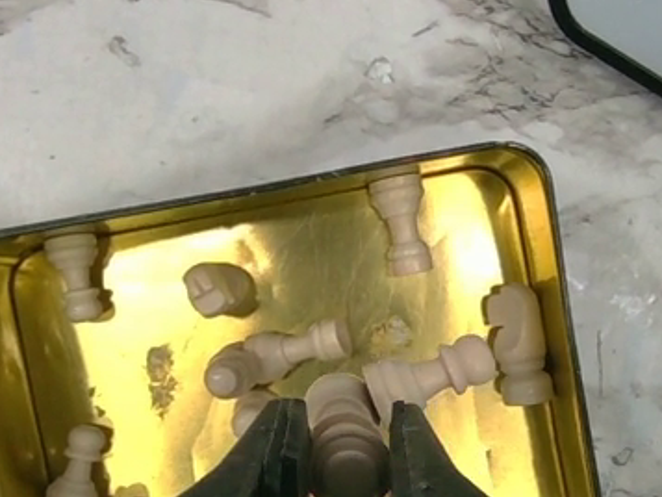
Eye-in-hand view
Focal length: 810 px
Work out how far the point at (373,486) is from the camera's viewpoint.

5.3 in

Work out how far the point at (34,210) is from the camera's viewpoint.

10.8 in

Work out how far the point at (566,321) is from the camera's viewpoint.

8.5 in

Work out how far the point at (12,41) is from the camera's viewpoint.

10.9 in

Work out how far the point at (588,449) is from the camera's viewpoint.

8.5 in

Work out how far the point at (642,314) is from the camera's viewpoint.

10.6 in

